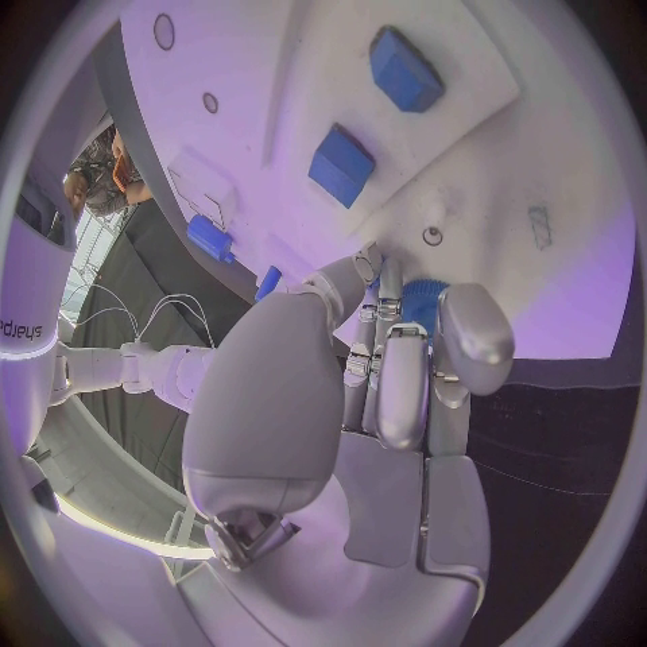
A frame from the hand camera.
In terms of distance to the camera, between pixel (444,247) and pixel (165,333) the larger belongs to pixel (165,333).
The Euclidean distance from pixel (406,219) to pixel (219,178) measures 15.2 centimetres.
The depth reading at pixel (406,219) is 8.7 centimetres.
